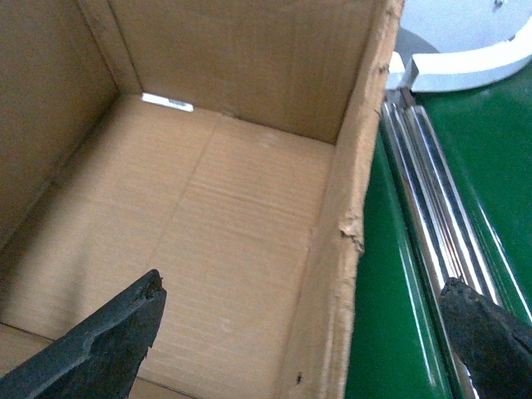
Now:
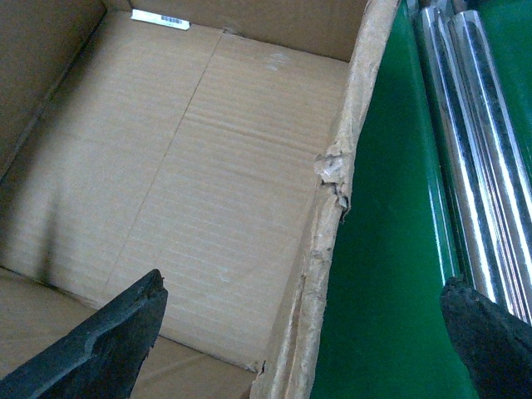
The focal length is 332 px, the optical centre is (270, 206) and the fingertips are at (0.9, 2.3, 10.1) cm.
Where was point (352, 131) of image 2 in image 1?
[360, 203]
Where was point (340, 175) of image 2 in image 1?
[357, 230]
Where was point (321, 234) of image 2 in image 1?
[347, 268]
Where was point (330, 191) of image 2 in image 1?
[349, 241]
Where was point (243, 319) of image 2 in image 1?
[243, 367]
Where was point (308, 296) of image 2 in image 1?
[342, 309]
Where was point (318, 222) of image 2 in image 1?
[344, 260]
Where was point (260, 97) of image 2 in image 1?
[255, 169]
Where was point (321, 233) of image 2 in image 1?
[347, 267]
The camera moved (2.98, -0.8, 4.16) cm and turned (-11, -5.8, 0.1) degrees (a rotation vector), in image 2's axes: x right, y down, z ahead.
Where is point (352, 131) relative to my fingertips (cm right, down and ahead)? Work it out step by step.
Match in image 1: (360, 203)
Lens distortion: small
Without the rotation = (360, 203) rotated by (11, 5.8, -0.1) degrees = (400, 137)
Disparity in x = 400 - 352 = 48 px
Pixels from centre = 400 - 270 = 130 px
Depth = (focal length × move right - pixels from centre × move ahead) / disparity = (332 × 2.98 - 130 × 4.16) / 48 = (989.36 - 540.8) / 48 = 448.56 / 48 = 9.3 cm
Right of the camera = (x - centre x) × depth / focal length = (352 - 270) × 9.3 / 332 = 2.3 cm
Down from the camera = (y - centre y) × depth / focal length = (131 - 206) × 9.3 / 332 = -2.1 cm
From the fingertips = (right, down, depth) - fingertips = (2.3, -2.1, 9.3) - (0.9, 2.3, 10.1) = (1.4, -4.4, -0.8) cm
Between the fingers? no
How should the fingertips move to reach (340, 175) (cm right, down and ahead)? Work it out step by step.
Match in image 1: (357, 230)
Lens distortion: small
Without the rotation = (357, 230) rotated by (11, 5.8, -0.1) degrees = (395, 166)
Disparity in x = 395 - 340 = 55 px
Pixels from centre = 395 - 270 = 125 px
Depth = (focal length × move right - pixels from centre × move ahead) / disparity = (332 × 2.98 - 125 × 4.16) / 55 = (989.36 - 520) / 55 = 469.36 / 55 = 8.5 cm
Right of the camera = (x - centre x) × depth / focal length = (340 - 270) × 8.5 / 332 = 1.8 cm
Down from the camera = (y - centre y) × depth / focal length = (175 - 206) × 8.5 / 332 = -0.8 cm
From the fingertips = (right, down, depth) - fingertips = (1.8, -0.8, 8.5) - (0.9, 2.3, 10.1) = (0.9, -3.1, -1.6) cm
Between the fingers? no
